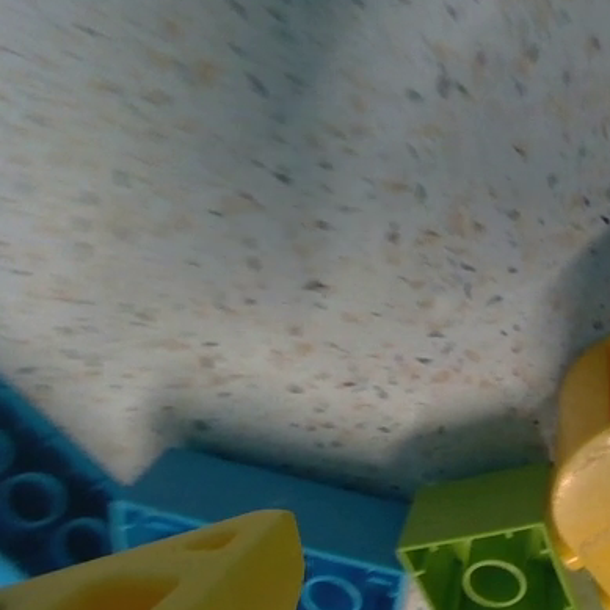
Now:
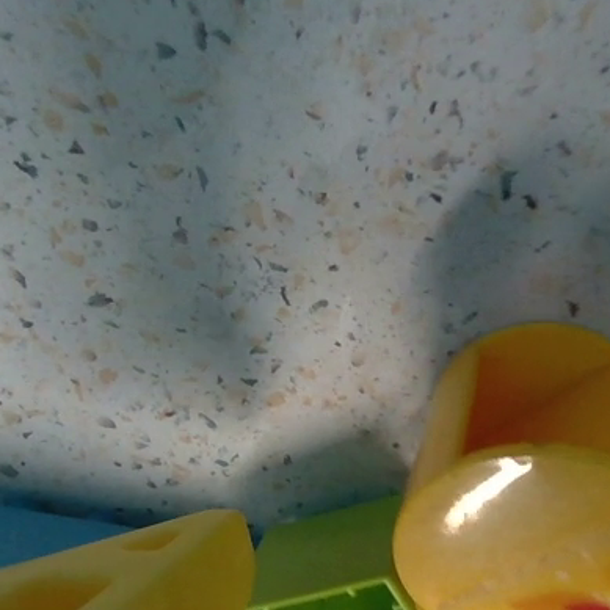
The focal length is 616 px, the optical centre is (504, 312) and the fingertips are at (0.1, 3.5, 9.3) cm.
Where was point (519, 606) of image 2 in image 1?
out of view
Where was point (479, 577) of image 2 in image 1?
out of view
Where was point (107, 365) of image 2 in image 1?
[308, 339]
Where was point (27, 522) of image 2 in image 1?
[205, 467]
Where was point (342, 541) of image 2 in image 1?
[489, 498]
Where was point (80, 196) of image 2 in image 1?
[320, 201]
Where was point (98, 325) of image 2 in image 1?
[308, 306]
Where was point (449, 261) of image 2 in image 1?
[607, 271]
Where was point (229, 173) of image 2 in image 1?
[444, 190]
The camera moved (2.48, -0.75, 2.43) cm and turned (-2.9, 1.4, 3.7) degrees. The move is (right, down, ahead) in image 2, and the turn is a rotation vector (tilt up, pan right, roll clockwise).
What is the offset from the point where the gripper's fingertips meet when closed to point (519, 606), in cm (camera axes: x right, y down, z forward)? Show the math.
Match in image 1: out of view, so can't triangulate
Estimated depth: about 8.2 cm
Right of the camera = (x - centre x) * depth / focal length = (519 - 504) * 8.2 / 616 = 0.2 cm
Down from the camera = (y - centre y) * depth / focal length = (606 - 312) * 8.2 / 616 = 3.9 cm
Offset = (right, down, depth) - fingertips = (0.2, 3.9, 8.2) - (0.1, 3.5, 9.3) = (0.1, 0.4, -1.1) cm
Between the fingers? yes
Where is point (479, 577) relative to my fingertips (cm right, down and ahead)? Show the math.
Match in image 1: out of view, so can't triangulate
Estimated depth: about 8.1 cm
Right of the camera = (x - centre x) * depth / focal length = (479 - 504) * 8.1 / 616 = -0.3 cm
Down from the camera = (y - centre y) * depth / focal length = (577 - 312) * 8.1 / 616 = 3.5 cm
Offset = (right, down, depth) - fingertips = (-0.3, 3.5, 8.1) - (0.1, 3.5, 9.3) = (-0.4, 0.0, -1.2) cm
Between the fingers? yes
